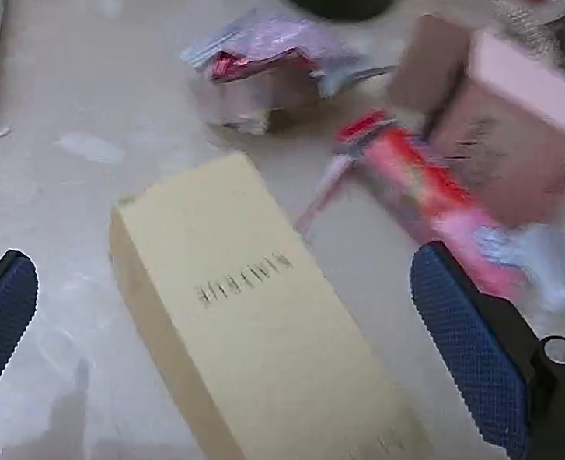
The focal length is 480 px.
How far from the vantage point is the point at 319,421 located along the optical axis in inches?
4.22

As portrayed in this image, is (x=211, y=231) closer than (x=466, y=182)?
Yes

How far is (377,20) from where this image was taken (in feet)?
0.934

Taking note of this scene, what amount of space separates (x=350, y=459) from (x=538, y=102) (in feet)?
0.493

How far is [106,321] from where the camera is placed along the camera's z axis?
158 mm

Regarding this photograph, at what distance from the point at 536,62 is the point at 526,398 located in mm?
172

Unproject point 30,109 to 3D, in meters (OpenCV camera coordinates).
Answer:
(-0.115, -0.052, 0.192)

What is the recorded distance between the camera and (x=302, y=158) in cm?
21.3

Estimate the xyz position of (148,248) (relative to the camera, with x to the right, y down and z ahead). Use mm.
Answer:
(-36, 6, 126)

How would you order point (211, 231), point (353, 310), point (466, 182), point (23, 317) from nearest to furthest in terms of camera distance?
point (23, 317), point (211, 231), point (353, 310), point (466, 182)

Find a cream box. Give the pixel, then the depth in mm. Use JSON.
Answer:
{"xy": [262, 349], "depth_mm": 115}

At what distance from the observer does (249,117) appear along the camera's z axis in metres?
0.185

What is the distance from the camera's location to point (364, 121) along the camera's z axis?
21.3 centimetres

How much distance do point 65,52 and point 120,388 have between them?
0.167m

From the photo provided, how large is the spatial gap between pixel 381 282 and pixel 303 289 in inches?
3.00

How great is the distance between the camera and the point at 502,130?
18.0cm

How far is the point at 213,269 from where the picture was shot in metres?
0.125

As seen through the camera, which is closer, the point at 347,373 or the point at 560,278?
the point at 347,373
